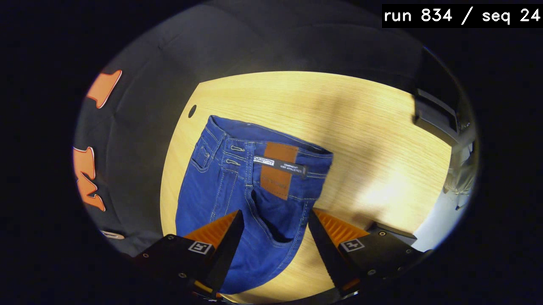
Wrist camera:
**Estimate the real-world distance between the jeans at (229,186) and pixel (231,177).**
Approx. 1.7 centimetres.

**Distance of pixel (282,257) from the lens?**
Approx. 12.2 centimetres.

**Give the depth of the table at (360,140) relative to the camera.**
Approx. 12.0 centimetres.

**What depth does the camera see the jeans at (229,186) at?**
Approx. 18.7 centimetres.

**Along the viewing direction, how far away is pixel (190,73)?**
Approx. 39.4 centimetres.

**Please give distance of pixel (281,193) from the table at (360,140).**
Approx. 10.3 centimetres.

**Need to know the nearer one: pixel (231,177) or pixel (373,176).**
Pixel (373,176).

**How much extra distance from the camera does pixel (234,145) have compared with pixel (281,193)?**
Approx. 5.7 centimetres.

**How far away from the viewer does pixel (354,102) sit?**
Approx. 12.8 centimetres.

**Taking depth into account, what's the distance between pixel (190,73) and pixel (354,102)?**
Approx. 61.3 centimetres.

